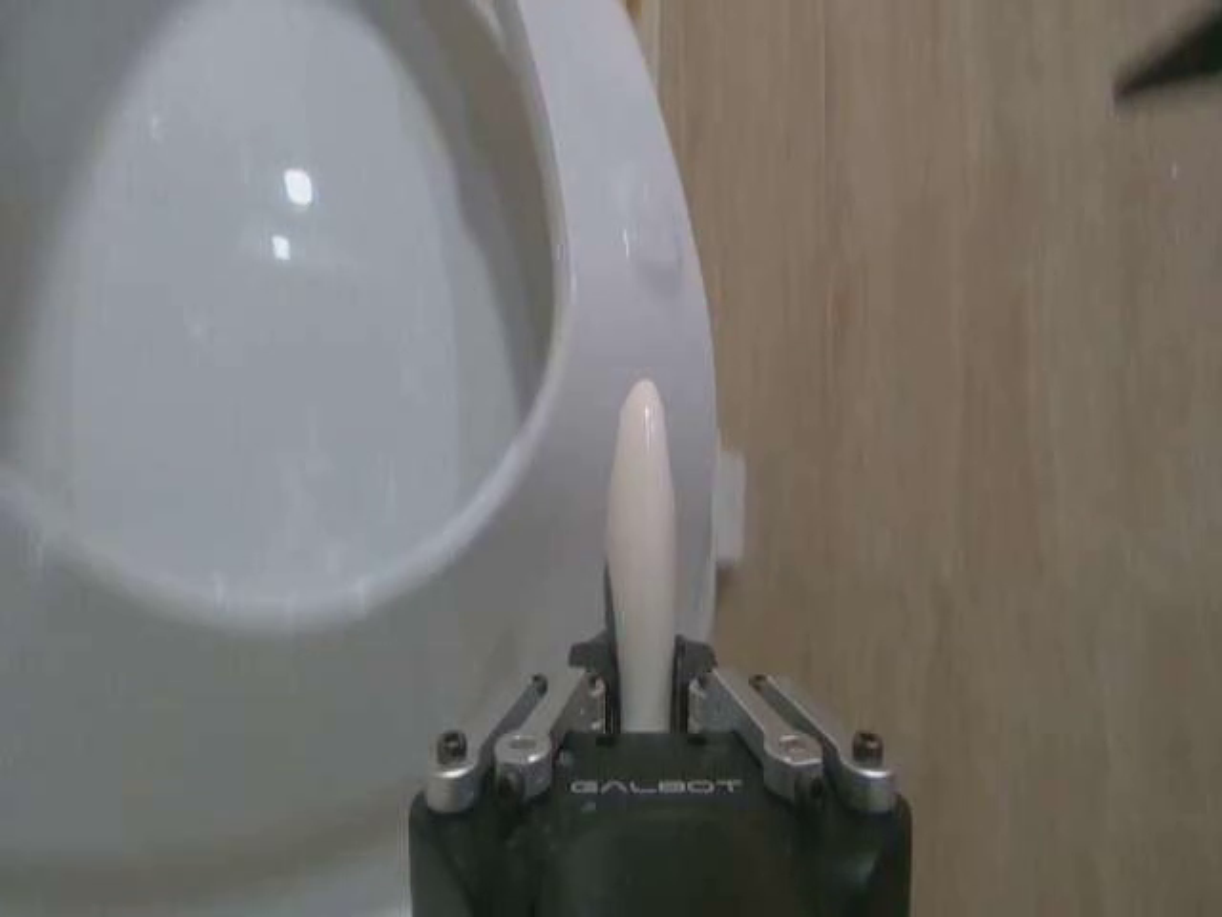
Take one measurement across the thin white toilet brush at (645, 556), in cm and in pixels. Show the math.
True size ≈ 2.0 cm
Edges: (608, 556), (676, 556)
Apparent size = 676 - 608 = 68 px
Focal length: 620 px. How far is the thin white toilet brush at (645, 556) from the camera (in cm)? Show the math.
Depth = focal length · true size / apparent size = 620 · 2.0 / 68 = 18.2 cm
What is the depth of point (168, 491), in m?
0.24
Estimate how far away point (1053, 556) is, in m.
0.44
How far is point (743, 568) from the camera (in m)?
0.67
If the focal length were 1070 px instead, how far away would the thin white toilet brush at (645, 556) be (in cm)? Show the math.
Depth = focal length · true size / apparent size = 1070 · 2.0 / 68 = 31.5 cm
